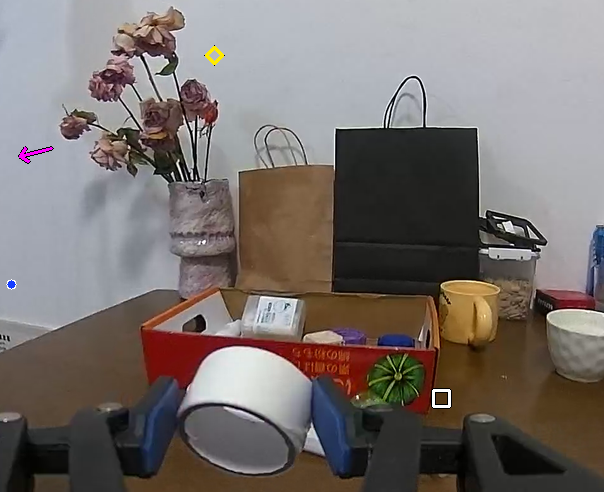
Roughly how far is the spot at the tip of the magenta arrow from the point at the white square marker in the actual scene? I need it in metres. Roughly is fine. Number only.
1.26
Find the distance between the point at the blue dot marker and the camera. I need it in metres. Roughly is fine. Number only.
1.25
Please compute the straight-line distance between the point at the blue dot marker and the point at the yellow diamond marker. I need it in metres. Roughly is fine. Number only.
0.93
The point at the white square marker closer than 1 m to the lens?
yes
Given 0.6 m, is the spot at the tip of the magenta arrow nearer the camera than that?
no
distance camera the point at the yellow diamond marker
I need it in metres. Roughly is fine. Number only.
0.97
